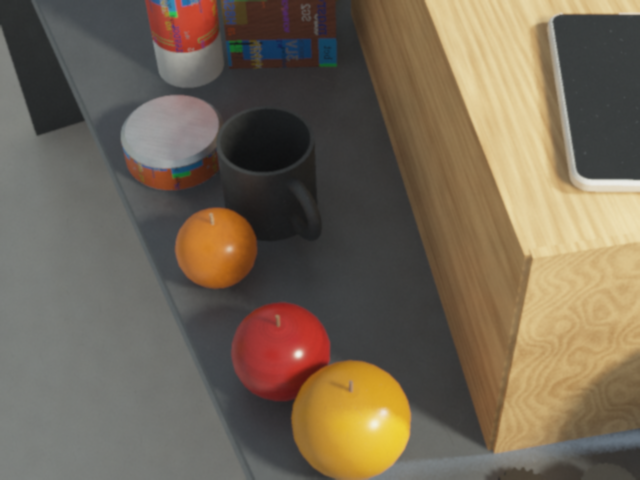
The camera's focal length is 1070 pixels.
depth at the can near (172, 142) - 34.0 inches
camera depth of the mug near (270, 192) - 31.3 inches
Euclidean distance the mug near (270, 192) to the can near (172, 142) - 4.5 inches
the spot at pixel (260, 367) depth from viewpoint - 27.7 inches
